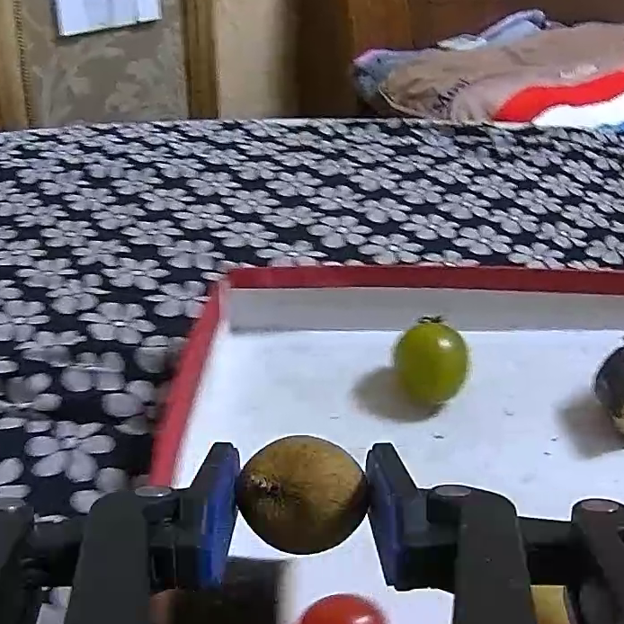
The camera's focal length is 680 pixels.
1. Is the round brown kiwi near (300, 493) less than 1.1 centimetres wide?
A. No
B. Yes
A
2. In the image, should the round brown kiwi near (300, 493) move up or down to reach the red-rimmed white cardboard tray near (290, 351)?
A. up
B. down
A
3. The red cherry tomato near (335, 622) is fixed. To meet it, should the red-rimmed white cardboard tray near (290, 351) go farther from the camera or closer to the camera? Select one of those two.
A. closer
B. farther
A
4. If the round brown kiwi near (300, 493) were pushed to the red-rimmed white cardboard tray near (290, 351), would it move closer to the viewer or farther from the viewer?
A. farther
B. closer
A
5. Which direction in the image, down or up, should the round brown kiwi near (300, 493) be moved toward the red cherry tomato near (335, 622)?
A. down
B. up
A
